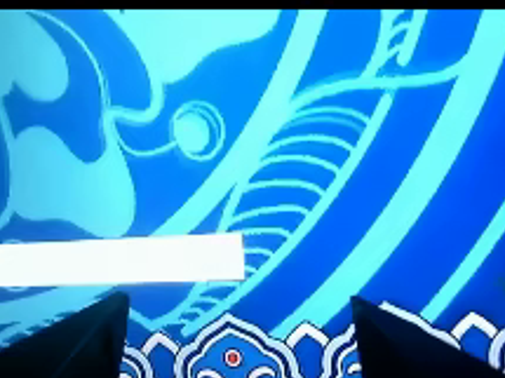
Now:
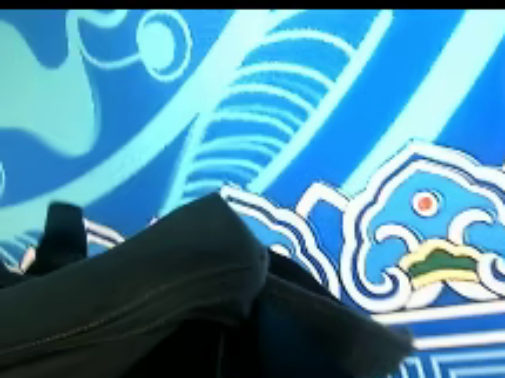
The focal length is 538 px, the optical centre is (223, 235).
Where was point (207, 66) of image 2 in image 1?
[180, 215]
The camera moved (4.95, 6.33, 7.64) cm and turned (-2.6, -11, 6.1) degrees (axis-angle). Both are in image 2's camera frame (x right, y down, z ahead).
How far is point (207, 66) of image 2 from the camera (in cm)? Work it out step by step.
In image 1: (180, 215)
Lens distortion: small
Without the rotation = (180, 215) rotated by (2.6, 11, -6.1) degrees = (280, 190)
Parallax in y = 190 - 66 = 124 px
Pixels from centre = 190 - 235 = -45 px
Depth = (focal length * move down - pixels from centre * move ahead) / parallax = (538 * 6.33 - (-45) * 7.64) / 124 = (3405.54 - (-343.8)) / 124 = 3749.34 / 124 = 30.2 cm
